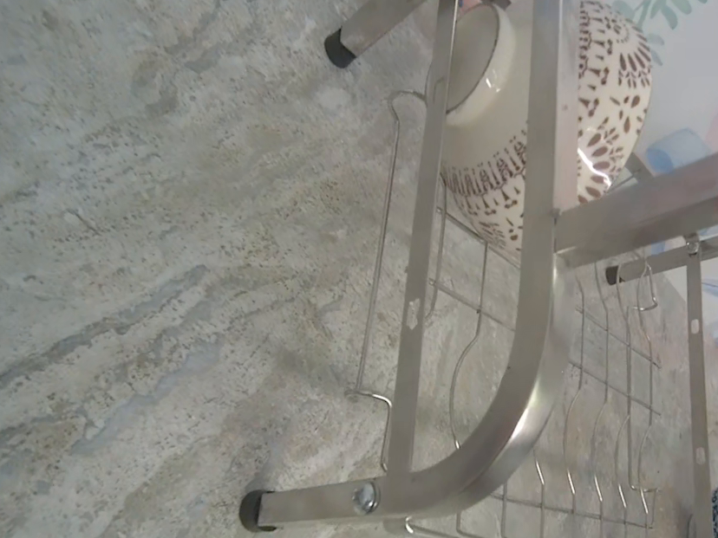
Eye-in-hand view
Could you work out the distance between the spot at x=577, y=502 and the spot at x=486, y=535 in centimeters? No need to be exact.

About 11 centimetres apart.

What's the additional depth of the spot at x=603, y=358 compared with the spot at x=253, y=2 in centimeters? No need to be exact.

Something like 15 centimetres.

What is the distance between the camera and the spot at x=161, y=336 in centimeters? No need to be exact.

It's about 24 centimetres away.

Need the closer of the spot at x=486, y=535 and the spot at x=577, y=502 to the camera.

It's the spot at x=486, y=535.

Please tell me whether the spot at x=644, y=491 or the spot at x=500, y=201 is farther from the camera.

The more distant is the spot at x=644, y=491.

Distance, the spot at x=161, y=336 to the spot at x=644, y=491 in centimeters? No need to be exact.

About 43 centimetres.

